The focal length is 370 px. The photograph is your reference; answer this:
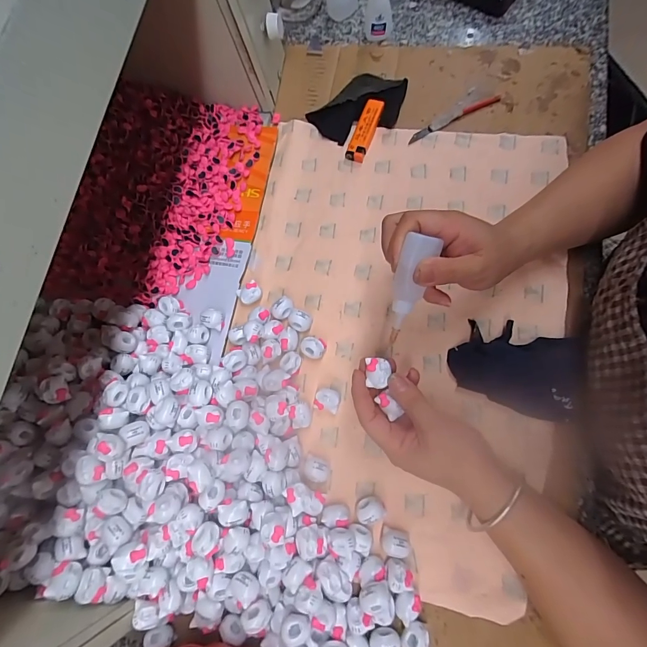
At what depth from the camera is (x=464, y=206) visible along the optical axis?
0.414m

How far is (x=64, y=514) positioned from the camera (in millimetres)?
314

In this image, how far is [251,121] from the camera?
455 millimetres

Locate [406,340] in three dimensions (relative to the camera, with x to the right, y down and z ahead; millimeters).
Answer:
(87, 17, 386)

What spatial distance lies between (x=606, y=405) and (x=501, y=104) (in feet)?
1.162

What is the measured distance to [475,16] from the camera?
1.552ft

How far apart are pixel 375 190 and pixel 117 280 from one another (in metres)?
0.322

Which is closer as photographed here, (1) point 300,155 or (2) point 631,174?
(2) point 631,174

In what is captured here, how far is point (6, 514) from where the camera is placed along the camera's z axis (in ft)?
1.050

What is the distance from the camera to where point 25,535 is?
30.6cm

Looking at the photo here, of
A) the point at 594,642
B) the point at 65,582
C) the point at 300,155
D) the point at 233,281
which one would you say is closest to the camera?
the point at 594,642

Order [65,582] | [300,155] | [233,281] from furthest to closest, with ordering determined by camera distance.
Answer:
1. [300,155]
2. [233,281]
3. [65,582]

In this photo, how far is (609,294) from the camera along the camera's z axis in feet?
0.973

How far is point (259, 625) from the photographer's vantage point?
0.302 metres

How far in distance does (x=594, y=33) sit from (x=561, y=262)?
0.304 meters

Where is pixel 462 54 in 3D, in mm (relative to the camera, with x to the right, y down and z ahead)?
(173, -336, 459)

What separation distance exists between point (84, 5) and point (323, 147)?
0.937 feet

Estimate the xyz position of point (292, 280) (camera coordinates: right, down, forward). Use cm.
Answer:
(-3.6, -4.8, 41.8)

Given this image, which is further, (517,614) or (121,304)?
(121,304)

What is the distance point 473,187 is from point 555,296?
14.8 cm

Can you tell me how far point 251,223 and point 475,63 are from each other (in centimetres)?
34.0

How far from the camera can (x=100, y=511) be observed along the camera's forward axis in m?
0.314

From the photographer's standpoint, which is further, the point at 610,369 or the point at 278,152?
the point at 278,152
